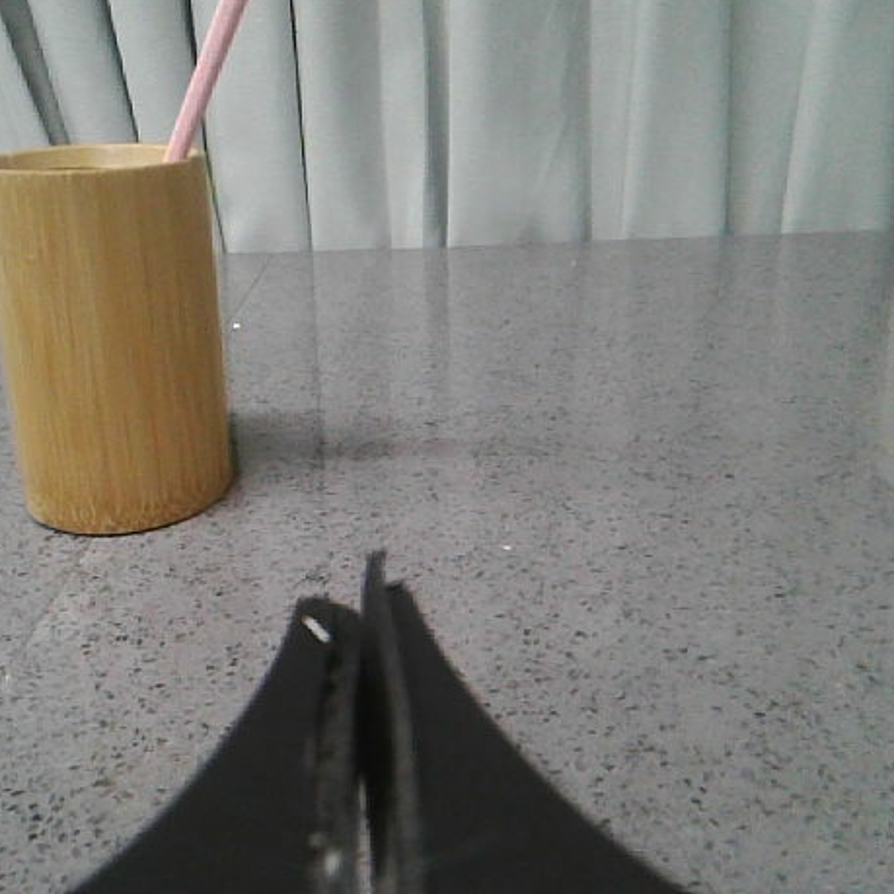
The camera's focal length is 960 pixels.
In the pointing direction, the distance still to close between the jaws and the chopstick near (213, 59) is 23.1 centimeters.
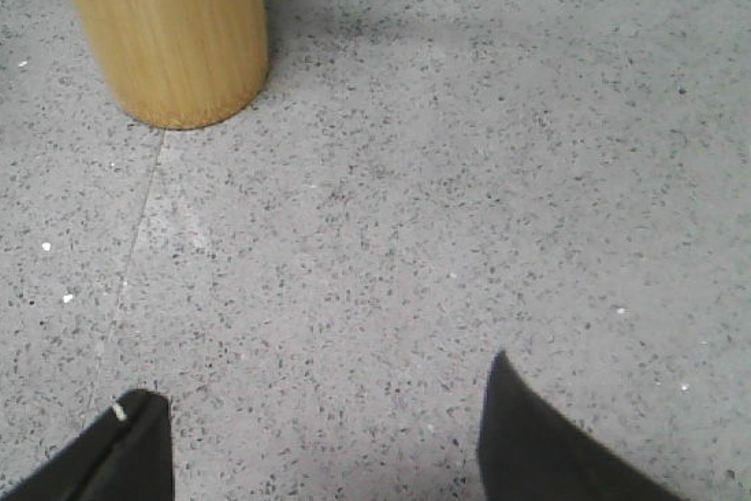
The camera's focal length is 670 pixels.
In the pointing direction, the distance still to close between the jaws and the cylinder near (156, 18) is 17.5 centimeters.
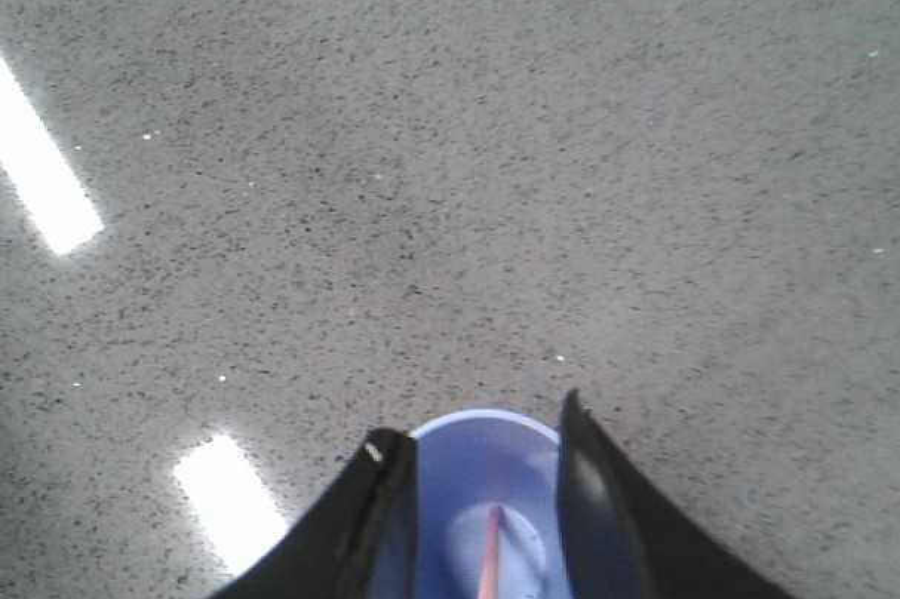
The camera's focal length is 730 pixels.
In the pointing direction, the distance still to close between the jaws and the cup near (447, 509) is 15.5 centimeters.
